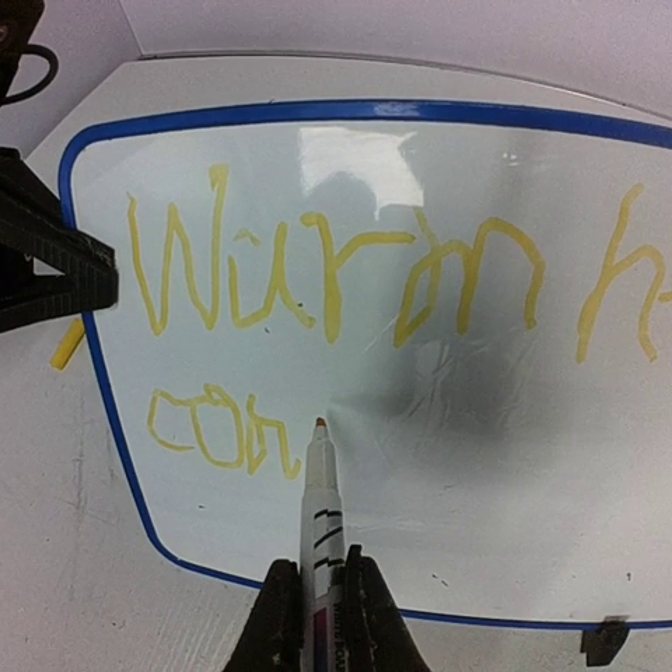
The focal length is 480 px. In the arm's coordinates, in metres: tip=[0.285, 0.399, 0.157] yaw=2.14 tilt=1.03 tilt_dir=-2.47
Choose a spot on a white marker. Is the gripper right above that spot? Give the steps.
White marker: at (319, 520)
Where the gripper would land: (376, 592)
Gap right in the picture ~ -0.004 m
Gap up in the picture ~ 0.013 m
Picture right, in the arm's axes = (cos(yaw), sin(yaw)) = (cos(2.14), sin(2.14)) = (-0.539, 0.842)
Picture up, in the arm's axes = (-sin(yaw), cos(yaw)) = (-0.842, -0.539)
Move = gap right * picture right + gap up * picture up = -0.004 * (-0.539, 0.842) + 0.013 * (-0.842, -0.539) = (-0.009, -0.010) m
Target = tip + move = (0.285, 0.399) + (-0.009, -0.010) = (0.276, 0.389) m
Length of the move = sqrt((-0.009)**2 + (-0.010)**2) = 0.013 m
Lined up (within 0.02 m)? 0.013 < 0.02, so yes
